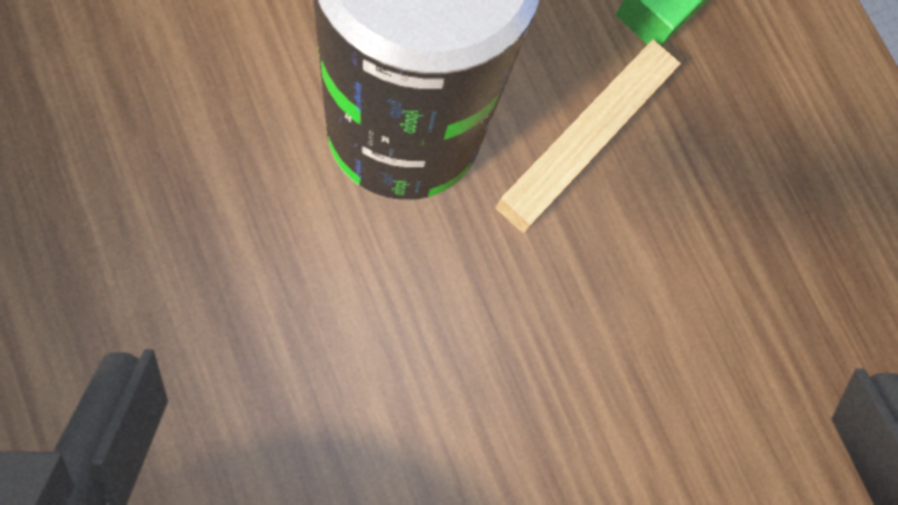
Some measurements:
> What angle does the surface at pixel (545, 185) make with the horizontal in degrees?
0 degrees
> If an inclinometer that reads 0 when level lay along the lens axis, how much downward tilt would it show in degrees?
74 degrees
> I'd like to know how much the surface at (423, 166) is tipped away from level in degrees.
90 degrees
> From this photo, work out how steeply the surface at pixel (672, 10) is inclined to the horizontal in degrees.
0 degrees
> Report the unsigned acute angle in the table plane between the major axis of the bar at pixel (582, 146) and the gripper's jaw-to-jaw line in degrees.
49 degrees
